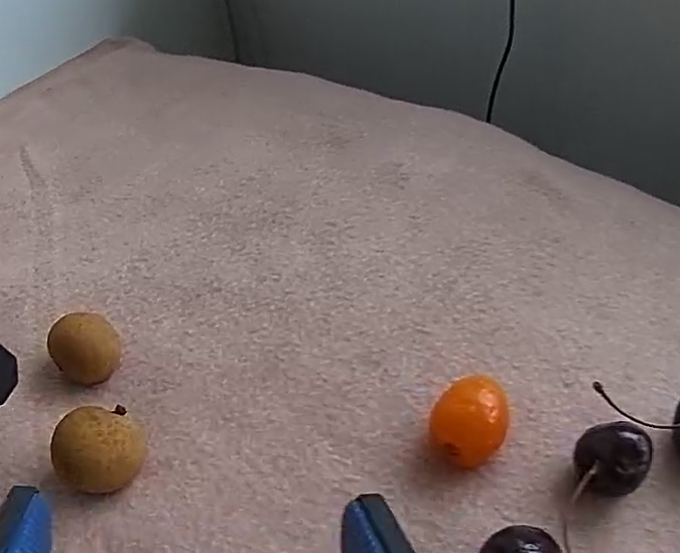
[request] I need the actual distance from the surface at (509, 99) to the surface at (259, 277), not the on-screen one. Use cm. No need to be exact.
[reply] 29
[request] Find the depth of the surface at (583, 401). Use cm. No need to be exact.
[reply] 20
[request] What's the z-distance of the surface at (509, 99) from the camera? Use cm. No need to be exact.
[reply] 44
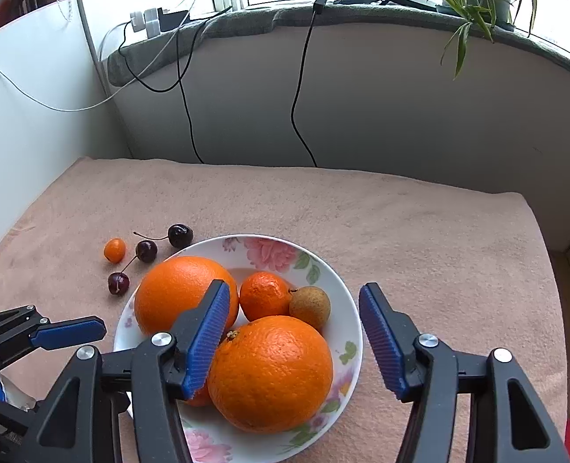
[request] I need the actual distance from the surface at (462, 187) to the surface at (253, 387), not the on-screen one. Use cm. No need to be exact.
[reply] 47
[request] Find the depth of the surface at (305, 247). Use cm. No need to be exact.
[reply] 25
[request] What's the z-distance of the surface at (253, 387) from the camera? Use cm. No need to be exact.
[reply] 11
